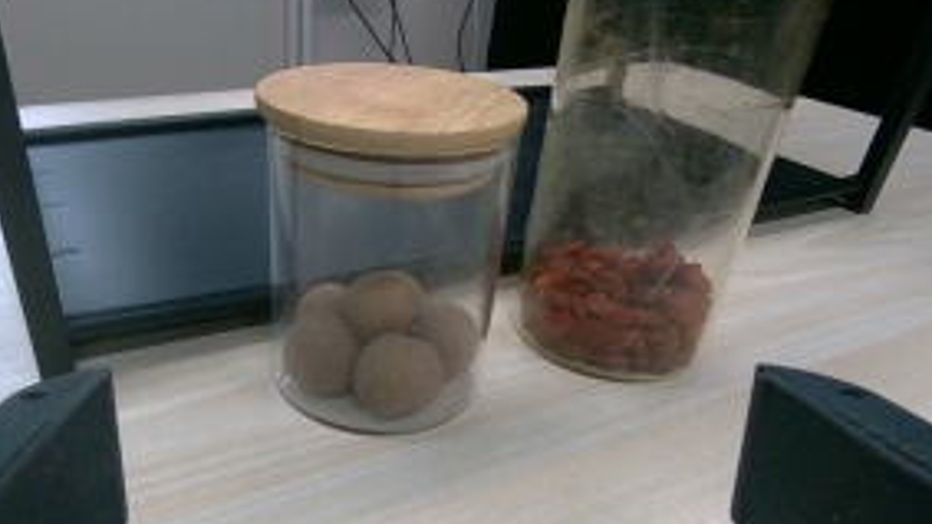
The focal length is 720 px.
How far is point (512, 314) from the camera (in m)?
0.260
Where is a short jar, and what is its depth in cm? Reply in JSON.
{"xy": [383, 248], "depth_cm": 16.8}
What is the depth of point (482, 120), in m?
0.162
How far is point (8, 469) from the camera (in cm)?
6.9
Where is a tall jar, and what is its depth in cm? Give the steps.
Pixel: (660, 166)
Edge pixels: (547, 132), (768, 172)
Size in the image = √((768 - 547)² + (172 - 132)²) = 225 px
Physical size ≈ 6.2 cm
Depth = focal length × physical size / size in the image = 720 × 6.2 / 225 = 19.8 cm
